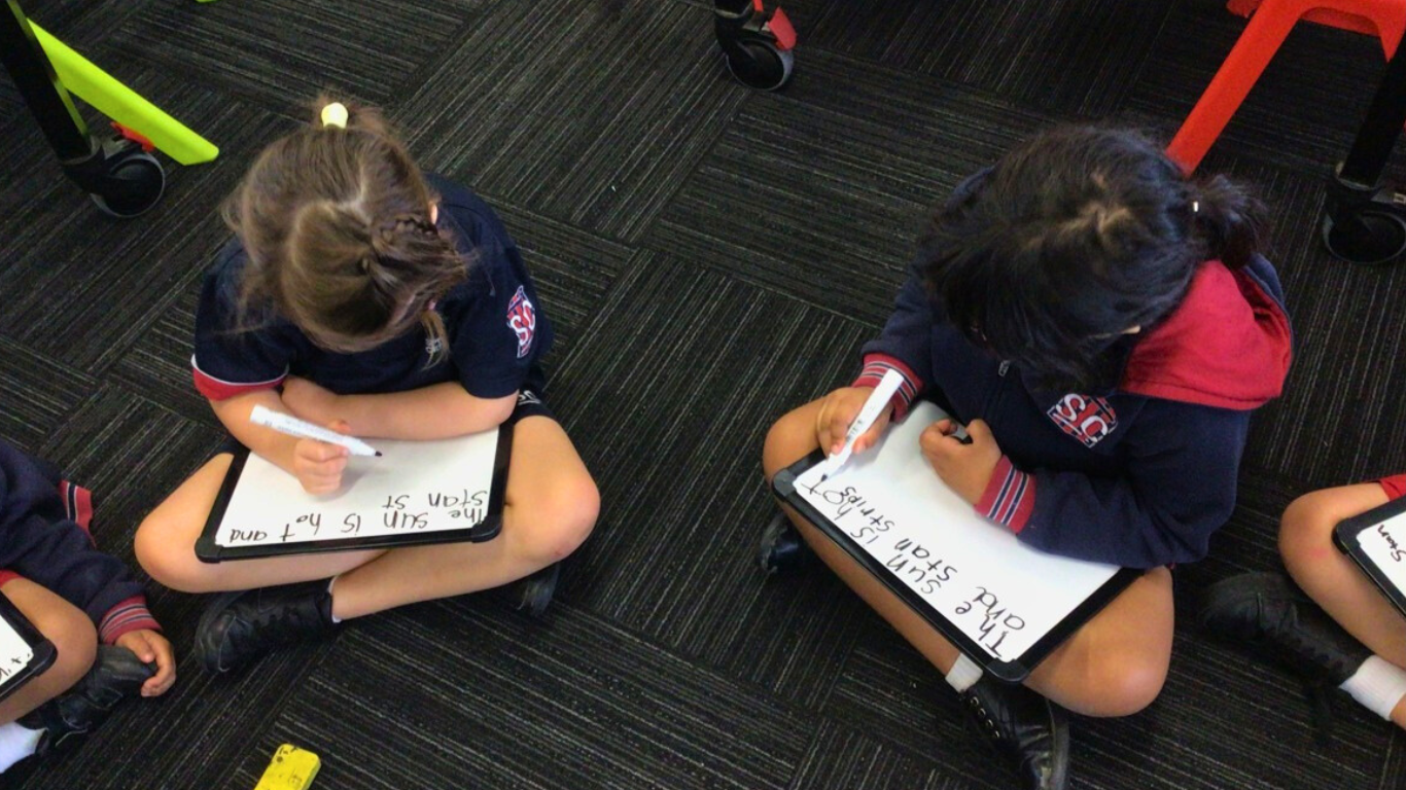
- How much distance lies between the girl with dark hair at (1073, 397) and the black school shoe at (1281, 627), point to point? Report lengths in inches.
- ~16 inches
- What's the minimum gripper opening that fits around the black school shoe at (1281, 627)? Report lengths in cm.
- Around 8 centimeters, I'd say.
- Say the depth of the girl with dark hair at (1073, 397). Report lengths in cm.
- Looks like 154 centimeters.
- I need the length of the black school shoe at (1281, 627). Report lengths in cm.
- Somewhere around 19 centimeters.
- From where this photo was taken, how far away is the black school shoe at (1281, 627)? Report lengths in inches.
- I'd estimate 67 inches.
